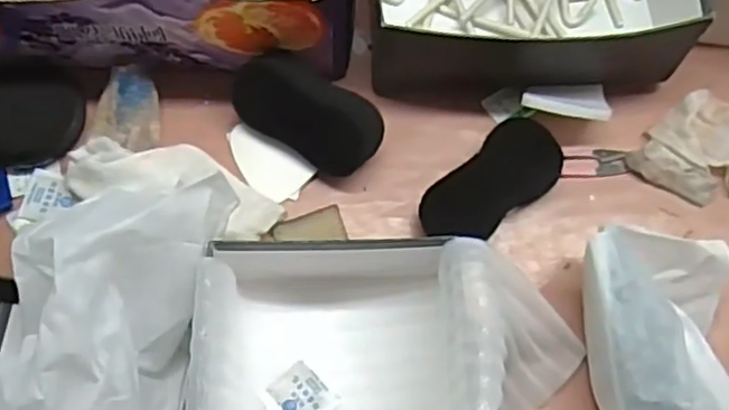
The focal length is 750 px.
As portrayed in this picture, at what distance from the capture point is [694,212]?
25.16 inches

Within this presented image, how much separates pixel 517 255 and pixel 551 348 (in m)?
0.078

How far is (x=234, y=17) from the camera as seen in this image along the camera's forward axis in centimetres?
57.9

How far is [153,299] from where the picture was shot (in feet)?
1.722

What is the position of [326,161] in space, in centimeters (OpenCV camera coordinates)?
(-3.2, -3.6, 62.0)

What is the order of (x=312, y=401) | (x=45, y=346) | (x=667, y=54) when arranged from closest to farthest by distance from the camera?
(x=45, y=346) → (x=312, y=401) → (x=667, y=54)

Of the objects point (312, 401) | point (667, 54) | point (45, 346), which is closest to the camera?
point (45, 346)

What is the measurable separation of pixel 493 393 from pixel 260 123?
288 mm

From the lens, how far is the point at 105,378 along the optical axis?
18.98 inches

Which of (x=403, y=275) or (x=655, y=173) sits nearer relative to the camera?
(x=403, y=275)

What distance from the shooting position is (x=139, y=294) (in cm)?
52.1

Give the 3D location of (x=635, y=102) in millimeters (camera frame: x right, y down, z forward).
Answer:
(236, -90, 671)

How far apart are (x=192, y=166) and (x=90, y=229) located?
16.1 cm

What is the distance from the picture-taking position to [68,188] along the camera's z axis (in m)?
0.614

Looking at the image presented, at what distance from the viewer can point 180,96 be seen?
65.9 centimetres

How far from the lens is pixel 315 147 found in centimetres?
61.8

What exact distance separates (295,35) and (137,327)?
0.852ft

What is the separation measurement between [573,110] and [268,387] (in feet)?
1.090

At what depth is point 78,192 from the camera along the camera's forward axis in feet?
1.996

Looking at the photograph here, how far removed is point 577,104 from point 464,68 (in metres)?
0.099

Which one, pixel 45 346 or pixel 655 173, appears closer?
pixel 45 346

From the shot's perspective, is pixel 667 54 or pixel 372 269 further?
pixel 667 54

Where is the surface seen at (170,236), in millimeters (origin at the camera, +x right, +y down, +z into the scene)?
(-134, 22, 507)
